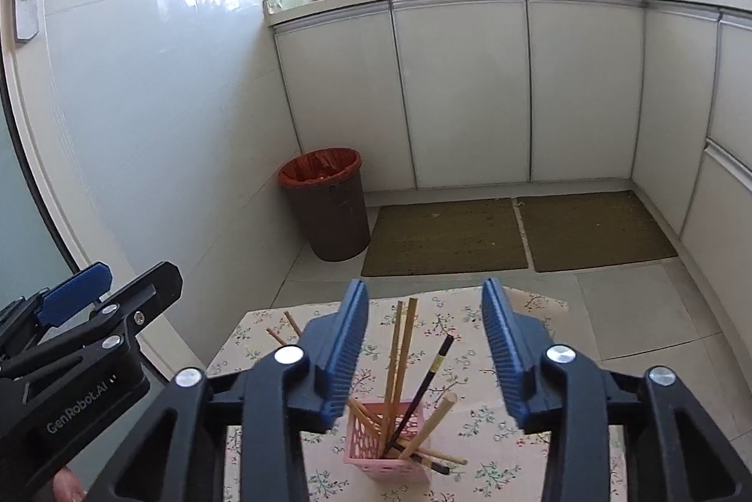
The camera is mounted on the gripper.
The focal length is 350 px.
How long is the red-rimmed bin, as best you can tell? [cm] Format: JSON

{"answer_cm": 36.7}

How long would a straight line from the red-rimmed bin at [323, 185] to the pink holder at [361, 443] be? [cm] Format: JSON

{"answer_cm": 72.5}

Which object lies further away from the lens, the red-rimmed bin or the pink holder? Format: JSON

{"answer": "red-rimmed bin"}

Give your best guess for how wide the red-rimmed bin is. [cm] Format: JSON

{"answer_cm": 21.9}

